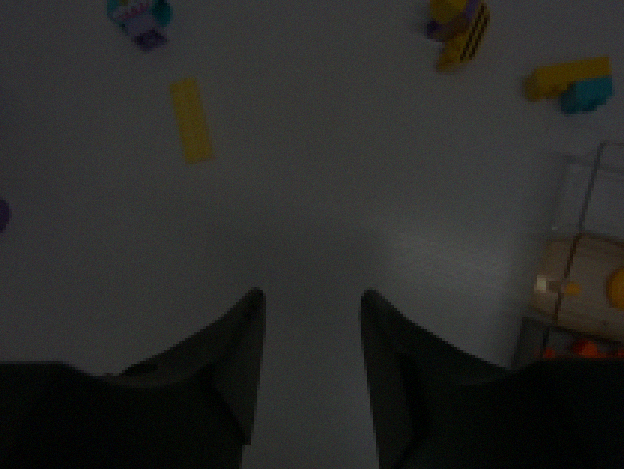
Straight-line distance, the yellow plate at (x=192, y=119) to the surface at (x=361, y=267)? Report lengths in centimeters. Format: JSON {"result_cm": 25.1}
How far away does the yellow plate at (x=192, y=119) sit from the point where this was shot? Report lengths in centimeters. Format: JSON {"result_cm": 43.0}
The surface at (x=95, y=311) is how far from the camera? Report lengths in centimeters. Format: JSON {"result_cm": 44.9}
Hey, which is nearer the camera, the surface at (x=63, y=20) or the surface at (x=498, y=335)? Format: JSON {"result": "surface at (x=498, y=335)"}
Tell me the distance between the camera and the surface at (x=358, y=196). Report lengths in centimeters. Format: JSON {"result_cm": 41.1}
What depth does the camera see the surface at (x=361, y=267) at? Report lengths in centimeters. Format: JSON {"result_cm": 40.8}
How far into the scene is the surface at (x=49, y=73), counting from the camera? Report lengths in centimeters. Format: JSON {"result_cm": 46.6}
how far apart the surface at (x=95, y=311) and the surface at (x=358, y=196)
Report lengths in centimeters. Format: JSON {"result_cm": 33.5}
